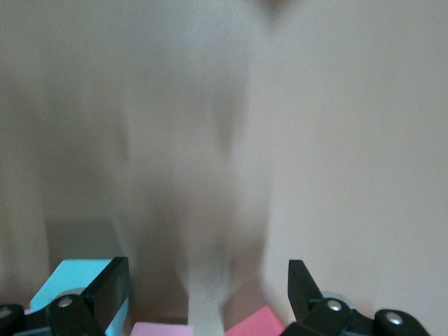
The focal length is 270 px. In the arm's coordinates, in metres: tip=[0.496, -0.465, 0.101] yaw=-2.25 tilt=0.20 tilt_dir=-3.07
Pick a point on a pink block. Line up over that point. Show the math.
Pink block: at (262, 323)
Going straight down, the gripper lands at: (200, 209)
Error right in the image ~ 0.060 m
Error up in the image ~ -0.134 m
Image right, in the arm's axes = (cos(yaw), sin(yaw)) = (cos(-2.25), sin(-2.25)) = (-0.628, -0.778)
Image up, in the arm's axes = (-sin(yaw), cos(yaw)) = (0.778, -0.628)
Move = error right * image right + error up * image up = 0.060 * (-0.628, -0.778) + (-0.134) * (0.778, -0.628) = (-0.142, 0.037) m
Goal = tip + move = (0.496, -0.465) + (-0.142, 0.037) = (0.354, -0.428) m
Distance to move = sqrt((-0.142)**2 + 0.037**2) = 0.147 m
Lined up before moving (within 0.02 m)? 0.147 >= 0.02, so no
